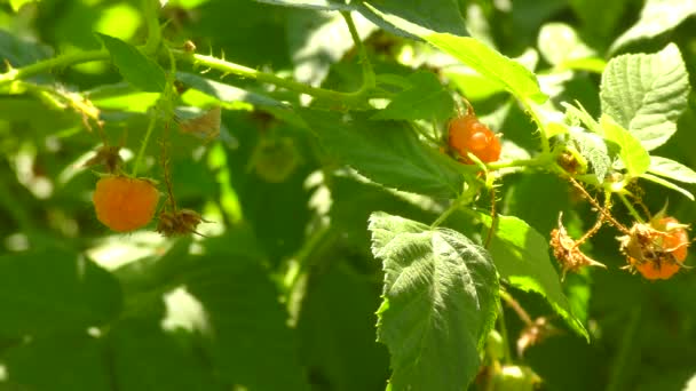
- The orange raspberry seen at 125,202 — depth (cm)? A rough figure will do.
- 42 cm.
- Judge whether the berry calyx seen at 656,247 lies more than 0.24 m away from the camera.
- Yes.
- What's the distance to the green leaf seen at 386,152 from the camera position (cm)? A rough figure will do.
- 41 cm.
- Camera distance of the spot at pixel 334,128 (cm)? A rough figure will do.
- 41 cm.
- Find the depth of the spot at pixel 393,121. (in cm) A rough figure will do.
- 42 cm.
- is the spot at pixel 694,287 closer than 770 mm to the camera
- Yes.
